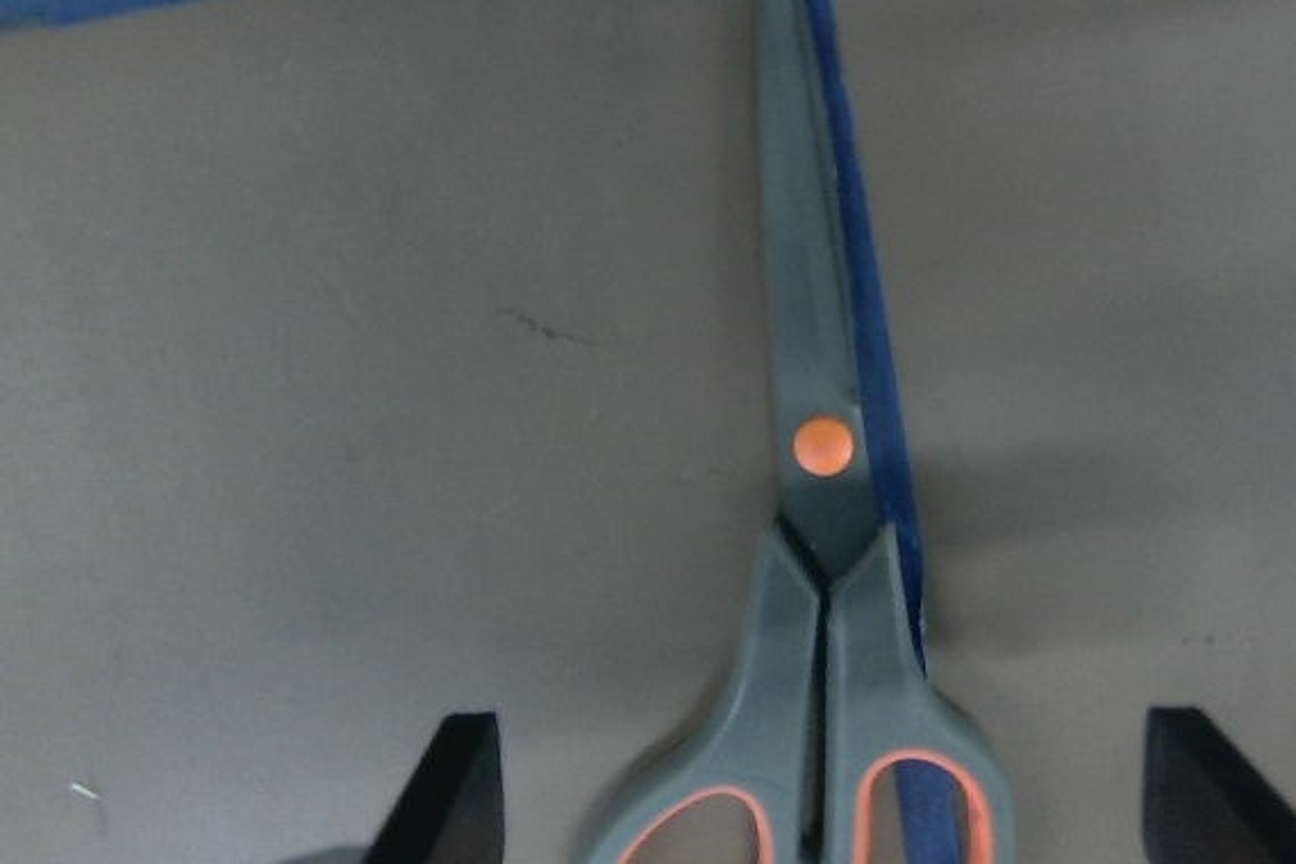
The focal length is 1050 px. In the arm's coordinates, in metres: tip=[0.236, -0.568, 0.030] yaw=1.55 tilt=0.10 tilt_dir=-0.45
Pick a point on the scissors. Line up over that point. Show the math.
Scissors: at (831, 558)
Spot straight below the gripper: (809, 657)
Gap right in the picture ~ 0.004 m
Gap up in the picture ~ 0.017 m
Picture right, in the arm's axes = (cos(yaw), sin(yaw)) = (cos(1.55), sin(1.55)) = (0.021, 1.000)
Picture up, in the arm's axes = (-sin(yaw), cos(yaw)) = (-1.000, 0.021)
Move = gap right * picture right + gap up * picture up = 0.004 * (0.021, 1.000) + 0.017 * (-1.000, 0.021) = (-0.017, 0.004) m
Goal = tip + move = (0.236, -0.568) + (-0.017, 0.004) = (0.219, -0.564) m
Length of the move = sqrt((-0.017)**2 + 0.004**2) = 0.017 m
Lined up already (within 0.02 m)? 0.017 < 0.02, so yes
